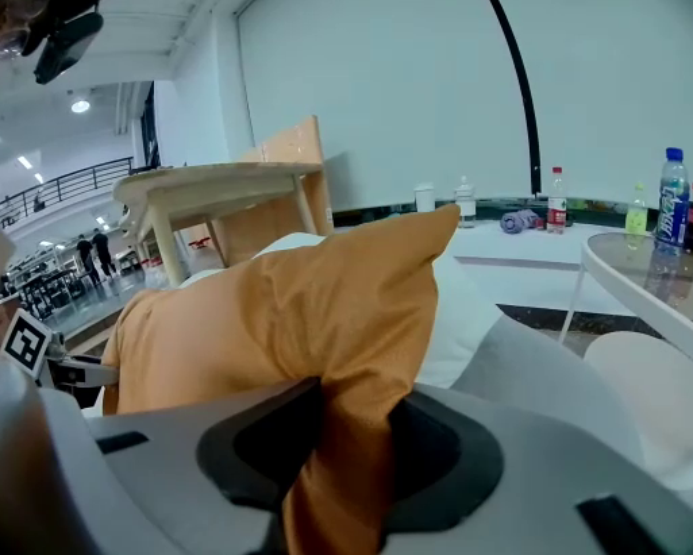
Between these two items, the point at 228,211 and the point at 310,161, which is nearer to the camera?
the point at 310,161

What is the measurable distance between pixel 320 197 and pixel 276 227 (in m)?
0.398

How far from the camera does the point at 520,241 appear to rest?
0.573 m

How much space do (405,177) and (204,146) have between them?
179.3 cm

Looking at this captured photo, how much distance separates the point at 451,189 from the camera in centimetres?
82.4

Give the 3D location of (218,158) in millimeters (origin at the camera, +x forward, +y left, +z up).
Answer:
(1364, 1052, 971)

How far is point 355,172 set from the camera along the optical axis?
1051 mm

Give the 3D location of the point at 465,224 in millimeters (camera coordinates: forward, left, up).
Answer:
(763, -498, 222)

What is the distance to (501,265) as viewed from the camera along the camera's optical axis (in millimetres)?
651

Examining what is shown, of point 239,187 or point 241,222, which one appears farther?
point 241,222

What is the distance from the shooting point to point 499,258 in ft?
2.117

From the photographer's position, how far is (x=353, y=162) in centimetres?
103.8

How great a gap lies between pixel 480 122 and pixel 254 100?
1578 millimetres

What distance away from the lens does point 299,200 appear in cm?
88.8

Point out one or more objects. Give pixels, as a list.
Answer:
- glass table (673, 284)
- pillow (283, 309)

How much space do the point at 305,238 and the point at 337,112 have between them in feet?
3.320

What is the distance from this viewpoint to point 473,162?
0.722 m

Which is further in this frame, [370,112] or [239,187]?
[370,112]
